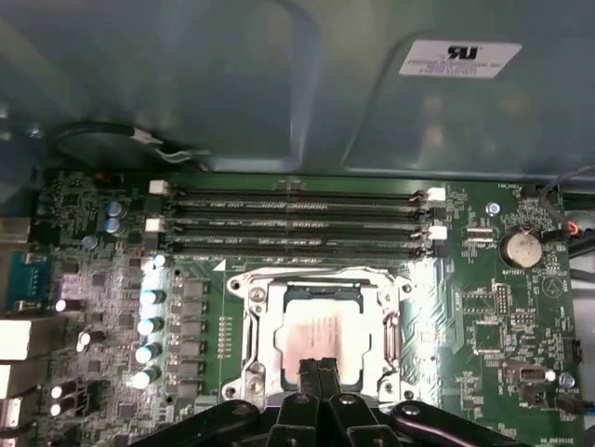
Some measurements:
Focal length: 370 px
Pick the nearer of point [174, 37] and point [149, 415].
point [174, 37]
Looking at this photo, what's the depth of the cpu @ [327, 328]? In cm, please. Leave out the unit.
19.4
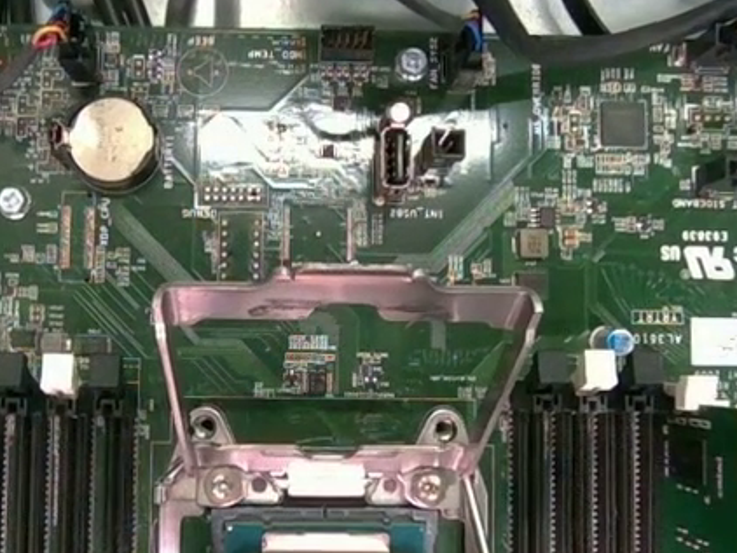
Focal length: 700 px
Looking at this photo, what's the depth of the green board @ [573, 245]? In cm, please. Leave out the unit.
17.3
